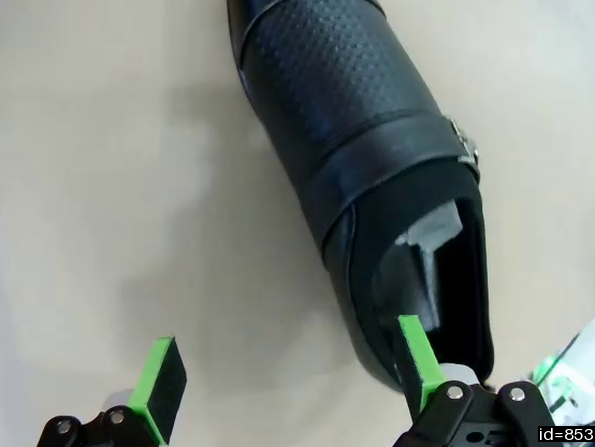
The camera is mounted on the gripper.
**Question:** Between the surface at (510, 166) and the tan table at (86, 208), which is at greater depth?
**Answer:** surface at (510, 166)

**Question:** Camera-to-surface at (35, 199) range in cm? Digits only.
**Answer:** 18.6

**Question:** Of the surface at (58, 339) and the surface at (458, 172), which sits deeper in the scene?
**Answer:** surface at (58, 339)

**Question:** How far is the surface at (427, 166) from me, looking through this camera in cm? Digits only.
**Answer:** 14.0

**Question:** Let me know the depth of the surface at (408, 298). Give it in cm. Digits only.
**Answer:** 16.0

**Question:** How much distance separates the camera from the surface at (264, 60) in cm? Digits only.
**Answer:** 16.5

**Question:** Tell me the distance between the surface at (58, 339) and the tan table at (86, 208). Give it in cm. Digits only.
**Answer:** 8.6

